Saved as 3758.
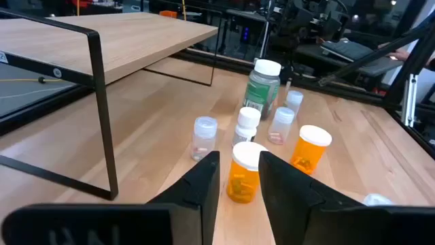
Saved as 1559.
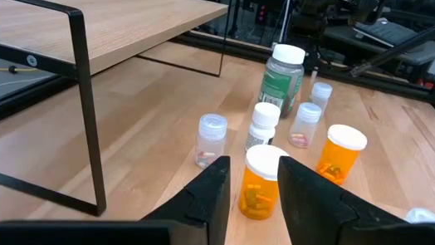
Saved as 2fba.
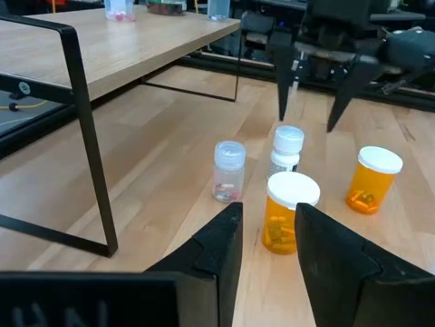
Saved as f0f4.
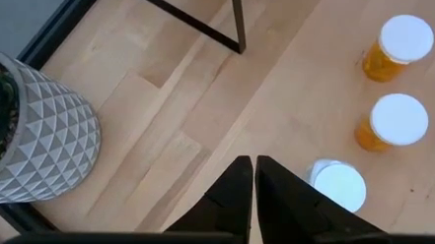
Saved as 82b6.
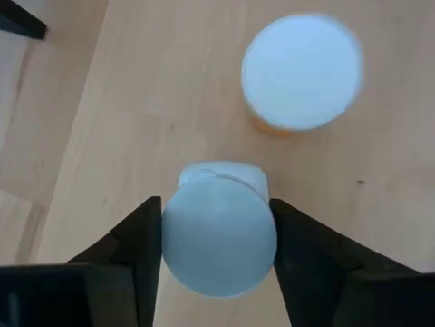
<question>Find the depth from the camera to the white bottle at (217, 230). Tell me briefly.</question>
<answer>About 9.3 cm from the camera.</answer>
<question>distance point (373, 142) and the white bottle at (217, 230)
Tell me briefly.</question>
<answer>Roughly 12.9 cm in a straight line.</answer>
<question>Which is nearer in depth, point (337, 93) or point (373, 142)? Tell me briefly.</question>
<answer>Point (337, 93) is in front.</answer>
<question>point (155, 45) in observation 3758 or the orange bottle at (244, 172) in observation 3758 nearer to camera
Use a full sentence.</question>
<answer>It looks like the orange bottle at (244, 172) in observation 3758 is nearer.</answer>
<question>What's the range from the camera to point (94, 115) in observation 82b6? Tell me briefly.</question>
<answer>18.8 cm or so.</answer>
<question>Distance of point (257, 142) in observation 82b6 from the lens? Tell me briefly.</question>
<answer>About 18.2 cm.</answer>
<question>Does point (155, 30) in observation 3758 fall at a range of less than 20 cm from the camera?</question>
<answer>No</answer>
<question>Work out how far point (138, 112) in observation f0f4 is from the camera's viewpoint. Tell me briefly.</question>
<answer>Estimated at 36.1 cm.</answer>
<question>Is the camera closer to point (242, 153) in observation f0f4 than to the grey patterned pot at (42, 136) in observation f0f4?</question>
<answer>No</answer>
